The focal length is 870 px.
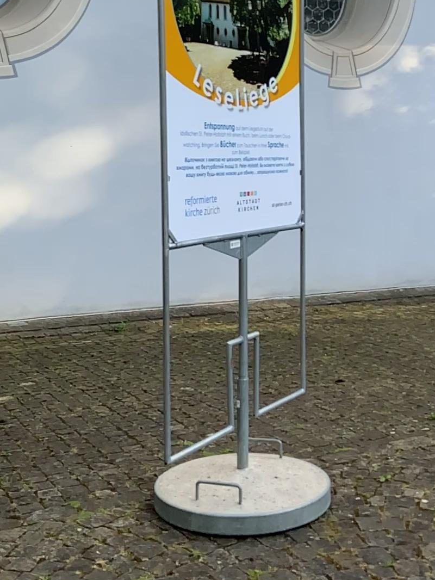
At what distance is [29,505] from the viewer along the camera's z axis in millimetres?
3244

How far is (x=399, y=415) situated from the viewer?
4258 millimetres

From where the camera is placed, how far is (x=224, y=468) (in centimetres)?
328

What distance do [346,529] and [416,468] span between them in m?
0.65

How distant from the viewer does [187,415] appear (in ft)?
15.1

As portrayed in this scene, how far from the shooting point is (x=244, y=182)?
316 centimetres

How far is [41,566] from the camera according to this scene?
2.76m

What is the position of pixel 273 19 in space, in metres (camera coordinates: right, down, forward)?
(0.21, -1.03, 3.21)

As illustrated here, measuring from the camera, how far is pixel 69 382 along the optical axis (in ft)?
16.9

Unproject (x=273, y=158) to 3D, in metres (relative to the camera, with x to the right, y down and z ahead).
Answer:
(0.21, -0.51, 3.31)

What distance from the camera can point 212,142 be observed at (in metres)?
2.97

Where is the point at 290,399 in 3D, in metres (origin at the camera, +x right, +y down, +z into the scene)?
(0.37, 0.56, 4.54)

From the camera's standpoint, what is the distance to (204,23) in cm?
288
